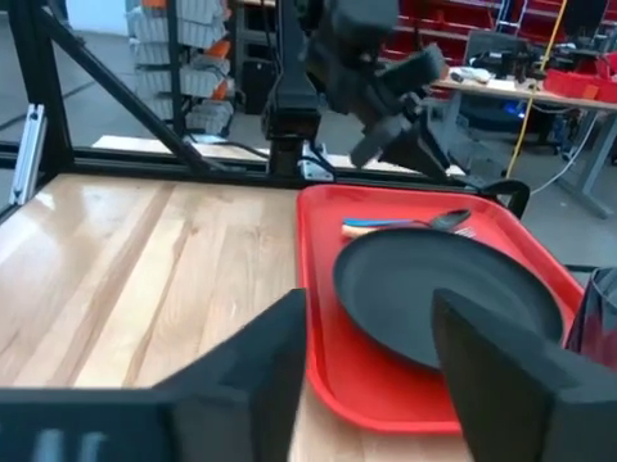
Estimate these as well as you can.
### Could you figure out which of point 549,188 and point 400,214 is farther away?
point 549,188

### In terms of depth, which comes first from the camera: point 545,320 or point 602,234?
point 545,320

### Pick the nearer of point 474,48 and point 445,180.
point 445,180

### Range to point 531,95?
approximately 2.13 metres

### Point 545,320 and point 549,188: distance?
approximately 2.91 metres

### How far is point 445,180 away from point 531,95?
approximately 1.79 metres

